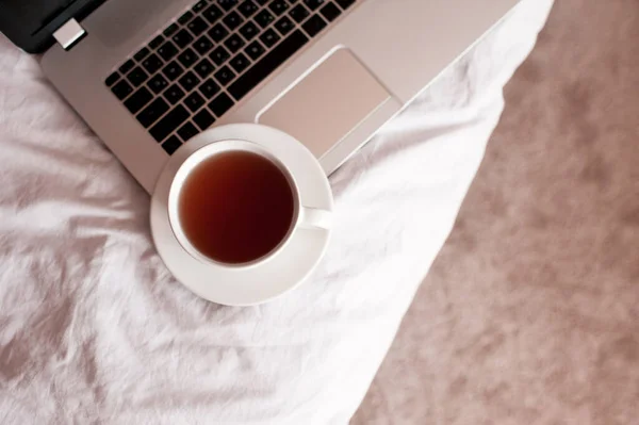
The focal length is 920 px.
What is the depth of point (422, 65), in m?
0.822
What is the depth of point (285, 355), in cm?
78.7
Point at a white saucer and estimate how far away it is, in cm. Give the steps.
Position in the image: (262, 273)
Opposite edges: (200, 296), (298, 143)
Size in the image = sqrt((298 - 200)**2 + (296 - 143)**2) = 182 px
True size ~ 15.4 cm
Depth = focal length * true size / size in the image = 920 * 15.4 / 182 = 77.8 cm
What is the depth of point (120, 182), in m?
0.816
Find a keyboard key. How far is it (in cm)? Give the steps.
Position in the image: (267, 64)
Opposite edges: (232, 95), (302, 34)
Size in the image = sqrt((302 - 232)**2 + (95 - 34)**2) = 93 px
True size ~ 8.4 cm
Depth = focal length * true size / size in the image = 920 * 8.4 / 93 = 83.1 cm
